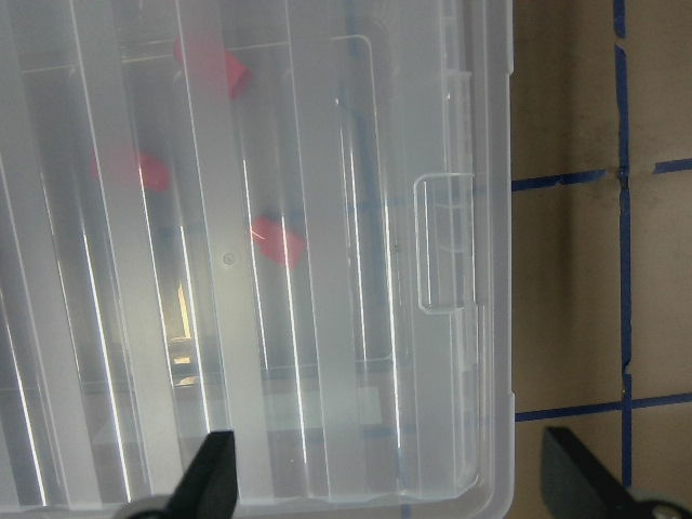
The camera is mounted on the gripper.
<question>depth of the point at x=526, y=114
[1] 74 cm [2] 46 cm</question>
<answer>2</answer>
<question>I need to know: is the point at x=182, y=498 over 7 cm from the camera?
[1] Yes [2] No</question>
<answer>1</answer>
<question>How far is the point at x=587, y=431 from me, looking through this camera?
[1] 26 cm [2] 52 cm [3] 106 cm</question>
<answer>2</answer>
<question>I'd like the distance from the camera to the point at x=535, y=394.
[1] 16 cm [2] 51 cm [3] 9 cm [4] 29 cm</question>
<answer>2</answer>
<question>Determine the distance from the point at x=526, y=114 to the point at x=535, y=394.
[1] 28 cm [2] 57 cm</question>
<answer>1</answer>
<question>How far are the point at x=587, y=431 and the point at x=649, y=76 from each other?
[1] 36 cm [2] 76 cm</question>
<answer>1</answer>
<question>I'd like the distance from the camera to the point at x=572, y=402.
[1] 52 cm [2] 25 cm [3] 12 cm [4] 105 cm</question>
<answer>1</answer>
